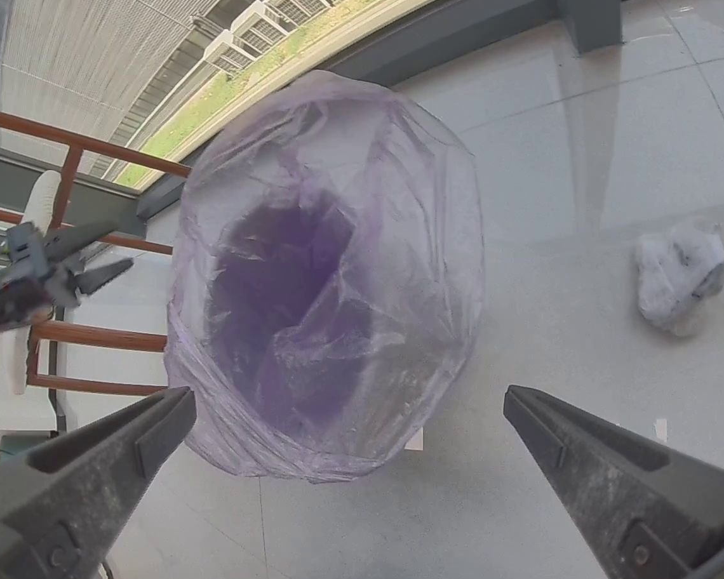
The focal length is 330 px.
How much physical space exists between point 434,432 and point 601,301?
255mm

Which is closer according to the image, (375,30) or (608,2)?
(608,2)

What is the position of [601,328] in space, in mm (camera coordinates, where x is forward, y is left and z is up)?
(313, -255, -50)

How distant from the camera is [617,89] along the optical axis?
0.29 metres

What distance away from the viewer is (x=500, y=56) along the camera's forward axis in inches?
15.07

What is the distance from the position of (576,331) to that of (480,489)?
22.1cm

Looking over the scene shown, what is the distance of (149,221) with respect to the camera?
1106 millimetres

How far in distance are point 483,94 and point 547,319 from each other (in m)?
0.31

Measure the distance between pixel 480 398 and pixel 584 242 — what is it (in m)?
0.22

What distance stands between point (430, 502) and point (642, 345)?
0.32 m

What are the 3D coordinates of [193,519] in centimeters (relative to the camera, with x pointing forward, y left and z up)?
(76.7, 44.7, -65.0)

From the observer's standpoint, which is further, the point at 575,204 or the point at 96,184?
the point at 96,184

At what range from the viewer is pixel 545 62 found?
0.34 meters

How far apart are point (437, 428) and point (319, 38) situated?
0.65m

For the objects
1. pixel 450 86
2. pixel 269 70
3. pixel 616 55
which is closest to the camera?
pixel 616 55

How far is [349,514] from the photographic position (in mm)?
482

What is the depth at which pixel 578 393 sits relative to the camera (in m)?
0.32

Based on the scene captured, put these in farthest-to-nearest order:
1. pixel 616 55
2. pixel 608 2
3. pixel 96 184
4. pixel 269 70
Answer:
1. pixel 96 184
2. pixel 269 70
3. pixel 616 55
4. pixel 608 2

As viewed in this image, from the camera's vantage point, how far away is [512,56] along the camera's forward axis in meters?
0.37

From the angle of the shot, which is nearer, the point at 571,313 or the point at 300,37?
the point at 571,313

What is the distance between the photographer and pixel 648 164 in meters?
0.28

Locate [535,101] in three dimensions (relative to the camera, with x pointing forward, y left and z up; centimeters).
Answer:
(35.6, -23.1, 23.6)

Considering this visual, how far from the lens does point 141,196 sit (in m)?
1.06
